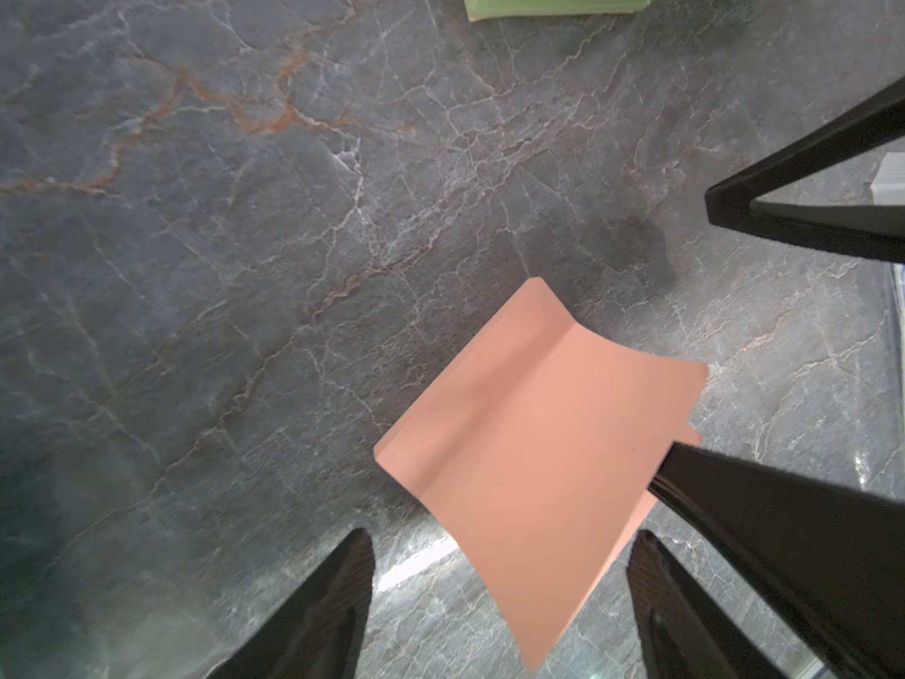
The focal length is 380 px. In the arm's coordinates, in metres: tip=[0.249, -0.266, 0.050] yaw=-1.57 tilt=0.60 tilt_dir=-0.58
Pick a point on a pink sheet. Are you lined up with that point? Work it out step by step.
Pink sheet: pixel (538, 375)
Where the gripper would land if it went straight down: (465, 506)
Gap right in the image ≈ 0.029 m
Gap up in the image ≈ 0.038 m
Image right, in the arm's axes = (cos(yaw), sin(yaw)) = (cos(-1.57), sin(-1.57)) = (0.001, -1.000)
Image up, in the arm's axes = (-sin(yaw), cos(yaw)) = (1.000, 0.001)
Move = gap right * image right + gap up * image up = 0.029 * (0.001, -1.000) + 0.038 * (1.000, 0.001) = (0.038, -0.029) m
Target = tip + move = (0.249, -0.266) + (0.038, -0.029) = (0.287, -0.295) m
Length of the move = sqrt(0.038^2 + (-0.029)^2) = 0.048 m
Lined up (within 0.02 m)? 0.048 >= 0.02, so no
